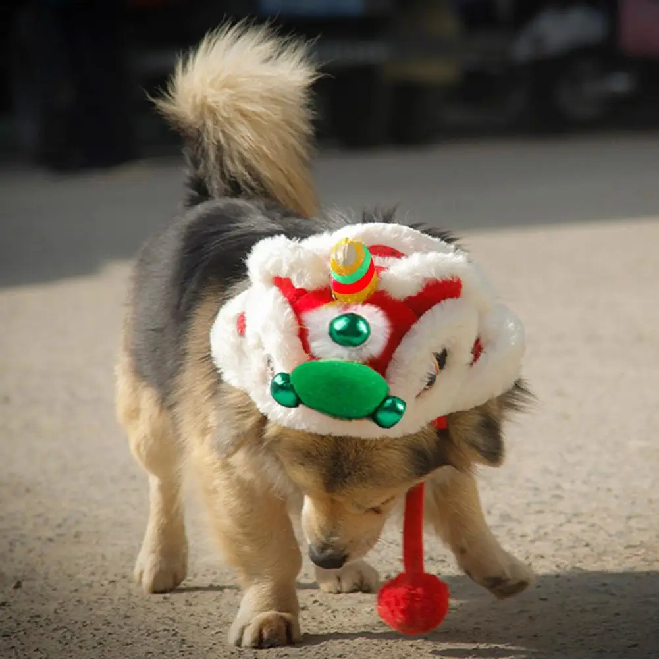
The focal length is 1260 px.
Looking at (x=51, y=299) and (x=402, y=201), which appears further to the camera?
(x=402, y=201)

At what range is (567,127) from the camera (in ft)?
50.5

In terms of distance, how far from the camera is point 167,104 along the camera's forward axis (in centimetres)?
437

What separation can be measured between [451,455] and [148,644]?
3.32ft

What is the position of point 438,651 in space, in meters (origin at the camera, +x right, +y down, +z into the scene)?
(0.28, 0.83, 3.26)

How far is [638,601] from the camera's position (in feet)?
11.5

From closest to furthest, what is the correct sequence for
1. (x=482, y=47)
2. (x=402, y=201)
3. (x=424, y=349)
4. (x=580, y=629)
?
(x=424, y=349)
(x=580, y=629)
(x=402, y=201)
(x=482, y=47)

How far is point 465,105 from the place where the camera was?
1712cm

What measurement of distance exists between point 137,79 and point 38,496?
380 inches

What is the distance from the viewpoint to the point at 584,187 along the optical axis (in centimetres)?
1097

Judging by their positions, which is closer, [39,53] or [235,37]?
[235,37]

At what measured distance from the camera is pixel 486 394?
119 inches

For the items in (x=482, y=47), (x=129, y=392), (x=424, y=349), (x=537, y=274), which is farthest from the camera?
(x=482, y=47)

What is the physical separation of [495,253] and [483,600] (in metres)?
5.04

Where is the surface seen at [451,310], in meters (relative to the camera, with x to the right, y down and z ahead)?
(0.28, -0.04, 2.88)

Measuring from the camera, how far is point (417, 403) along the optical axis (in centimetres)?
287

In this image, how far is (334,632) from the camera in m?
3.45

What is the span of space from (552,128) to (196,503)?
492 inches

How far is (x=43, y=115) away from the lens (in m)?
12.8

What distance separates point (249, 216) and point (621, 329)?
130 inches

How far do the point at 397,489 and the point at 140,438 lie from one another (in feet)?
4.04

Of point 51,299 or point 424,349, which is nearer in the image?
point 424,349

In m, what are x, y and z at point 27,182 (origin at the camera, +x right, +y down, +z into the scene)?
(-3.02, -1.48, 12.60)
